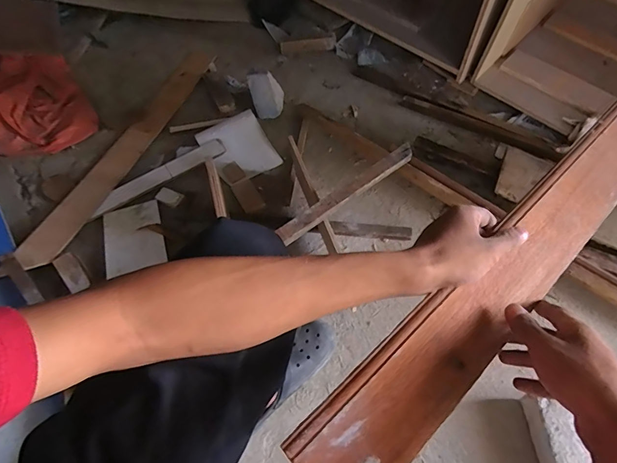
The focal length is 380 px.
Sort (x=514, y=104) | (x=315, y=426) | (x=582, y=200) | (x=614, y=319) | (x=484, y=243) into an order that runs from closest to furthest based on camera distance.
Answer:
(x=315, y=426)
(x=484, y=243)
(x=582, y=200)
(x=614, y=319)
(x=514, y=104)

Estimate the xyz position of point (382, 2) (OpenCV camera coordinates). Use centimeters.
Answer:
(26.5, -82.0, 135.7)

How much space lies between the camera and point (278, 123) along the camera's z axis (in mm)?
1176

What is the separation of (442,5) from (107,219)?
1.218 metres

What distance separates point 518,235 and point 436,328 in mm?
131

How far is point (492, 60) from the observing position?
45.54 inches

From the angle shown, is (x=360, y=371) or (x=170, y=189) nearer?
(x=360, y=371)

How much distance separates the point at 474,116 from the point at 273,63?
2.241 ft

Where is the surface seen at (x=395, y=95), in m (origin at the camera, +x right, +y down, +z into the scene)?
(0.277, -0.431, 1.203)

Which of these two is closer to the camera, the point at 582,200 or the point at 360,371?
the point at 360,371

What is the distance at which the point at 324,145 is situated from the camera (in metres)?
1.124

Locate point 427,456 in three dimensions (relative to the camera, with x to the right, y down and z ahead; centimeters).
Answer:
(22.6, 42.6, 71.5)

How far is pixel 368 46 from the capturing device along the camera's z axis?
1345 mm

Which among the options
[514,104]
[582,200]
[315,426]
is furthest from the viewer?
[514,104]

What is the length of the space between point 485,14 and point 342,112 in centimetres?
46.8

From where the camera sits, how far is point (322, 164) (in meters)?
1.051

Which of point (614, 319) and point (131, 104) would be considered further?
point (131, 104)

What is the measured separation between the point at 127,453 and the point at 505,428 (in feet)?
2.315

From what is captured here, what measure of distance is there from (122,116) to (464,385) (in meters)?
1.183

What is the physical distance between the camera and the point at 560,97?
1118 millimetres

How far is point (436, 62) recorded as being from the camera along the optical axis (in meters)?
1.250

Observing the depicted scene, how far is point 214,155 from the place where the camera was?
3.461 ft

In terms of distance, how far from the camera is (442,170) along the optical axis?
1.051 meters
